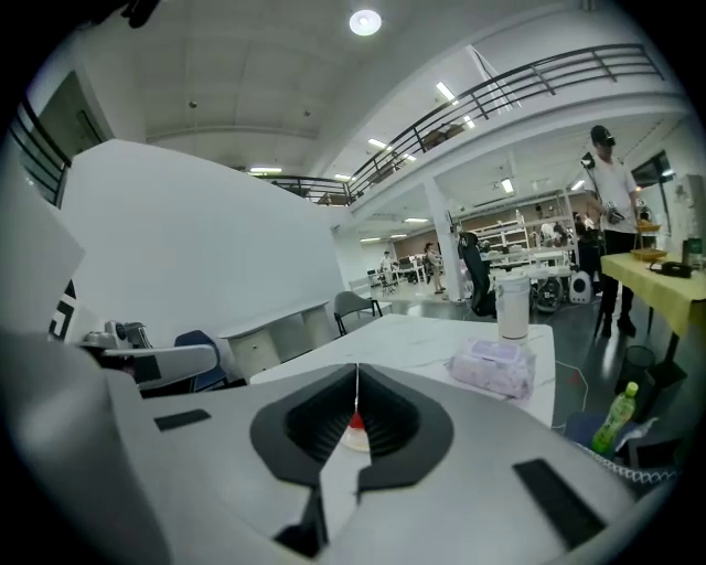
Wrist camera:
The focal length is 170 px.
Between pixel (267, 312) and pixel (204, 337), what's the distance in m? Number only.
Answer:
0.73
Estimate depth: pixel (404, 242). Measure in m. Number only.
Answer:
6.27
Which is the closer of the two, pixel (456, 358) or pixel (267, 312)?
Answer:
pixel (456, 358)
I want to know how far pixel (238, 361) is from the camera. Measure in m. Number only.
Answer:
1.24
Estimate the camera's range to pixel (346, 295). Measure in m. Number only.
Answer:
2.06
